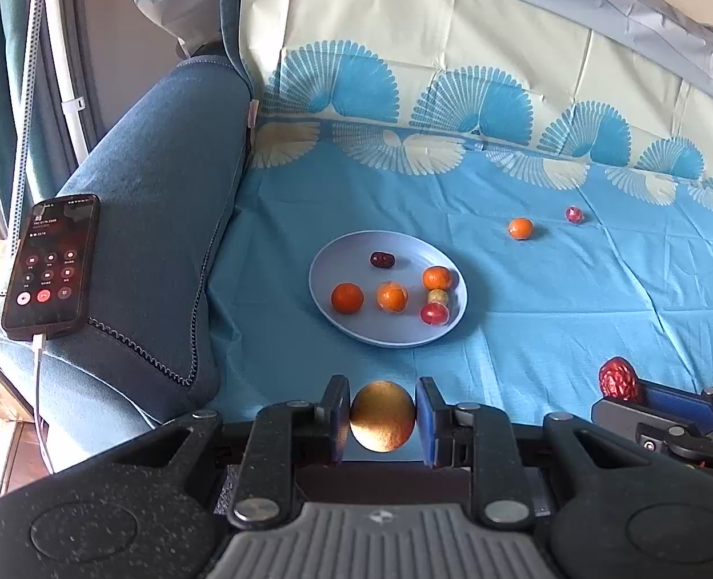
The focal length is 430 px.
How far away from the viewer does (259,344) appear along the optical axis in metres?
0.46

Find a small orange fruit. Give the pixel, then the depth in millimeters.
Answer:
[383, 423], 127 millimeters

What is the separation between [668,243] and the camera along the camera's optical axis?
68.6cm

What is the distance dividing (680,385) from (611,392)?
0.44 meters

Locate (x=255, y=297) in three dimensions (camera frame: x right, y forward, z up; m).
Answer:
(-0.123, 0.507, -0.009)

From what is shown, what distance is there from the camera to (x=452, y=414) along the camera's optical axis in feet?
0.34

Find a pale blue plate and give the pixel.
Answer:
[340, 325]

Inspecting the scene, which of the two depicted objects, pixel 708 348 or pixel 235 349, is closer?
pixel 235 349

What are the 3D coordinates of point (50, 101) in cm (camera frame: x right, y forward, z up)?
(-68.1, 68.6, 40.5)

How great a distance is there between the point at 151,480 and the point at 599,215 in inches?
33.27

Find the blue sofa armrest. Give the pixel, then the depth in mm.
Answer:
(157, 222), 392 mm

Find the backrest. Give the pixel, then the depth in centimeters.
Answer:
(454, 45), 71.2 centimeters

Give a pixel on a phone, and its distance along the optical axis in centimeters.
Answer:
(51,265), 28.7 centimeters

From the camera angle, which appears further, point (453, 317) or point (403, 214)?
point (403, 214)

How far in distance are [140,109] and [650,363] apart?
81.4 cm

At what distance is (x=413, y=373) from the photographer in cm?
45.7

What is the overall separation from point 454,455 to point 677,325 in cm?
64.7

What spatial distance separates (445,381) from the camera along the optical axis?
454 mm

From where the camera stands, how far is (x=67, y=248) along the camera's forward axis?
0.30 meters

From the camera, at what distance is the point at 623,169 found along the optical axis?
85.7 cm

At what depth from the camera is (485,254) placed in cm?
61.6

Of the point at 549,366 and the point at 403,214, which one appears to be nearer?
the point at 549,366
